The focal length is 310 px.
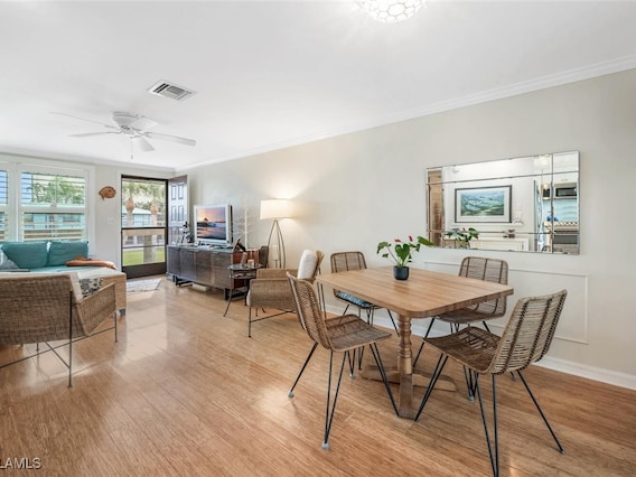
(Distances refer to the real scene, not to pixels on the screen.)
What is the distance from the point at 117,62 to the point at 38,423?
8.17ft

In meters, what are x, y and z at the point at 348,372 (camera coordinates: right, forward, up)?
(0.25, 2.48, -1.09)

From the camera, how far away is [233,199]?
5589 millimetres

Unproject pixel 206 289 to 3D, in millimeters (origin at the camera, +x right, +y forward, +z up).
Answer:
(-1993, 5502, -911)

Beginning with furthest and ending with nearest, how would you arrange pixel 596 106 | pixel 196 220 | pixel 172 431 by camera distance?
pixel 196 220 → pixel 596 106 → pixel 172 431

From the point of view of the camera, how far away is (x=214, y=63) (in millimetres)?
2340

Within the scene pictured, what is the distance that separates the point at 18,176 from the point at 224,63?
5.02 metres

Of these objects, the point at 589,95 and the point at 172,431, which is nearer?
the point at 172,431

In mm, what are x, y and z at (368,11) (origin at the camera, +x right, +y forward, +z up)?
(279, 1674, 1243)

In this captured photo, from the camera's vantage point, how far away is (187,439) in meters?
1.73

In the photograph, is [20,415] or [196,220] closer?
[20,415]

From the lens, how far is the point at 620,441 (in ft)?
5.50

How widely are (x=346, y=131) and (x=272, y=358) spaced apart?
2.77 metres

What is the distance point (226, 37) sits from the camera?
2024 millimetres

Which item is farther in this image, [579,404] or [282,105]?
[282,105]

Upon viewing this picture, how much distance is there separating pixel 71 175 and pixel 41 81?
3.69 metres

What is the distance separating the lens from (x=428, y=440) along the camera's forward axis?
1698 millimetres

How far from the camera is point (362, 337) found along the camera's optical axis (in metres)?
1.98

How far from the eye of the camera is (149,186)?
266 inches

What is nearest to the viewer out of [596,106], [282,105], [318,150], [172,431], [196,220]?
[172,431]

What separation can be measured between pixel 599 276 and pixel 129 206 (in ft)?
24.4

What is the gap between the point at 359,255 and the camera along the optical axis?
3.47 metres

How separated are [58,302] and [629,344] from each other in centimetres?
424
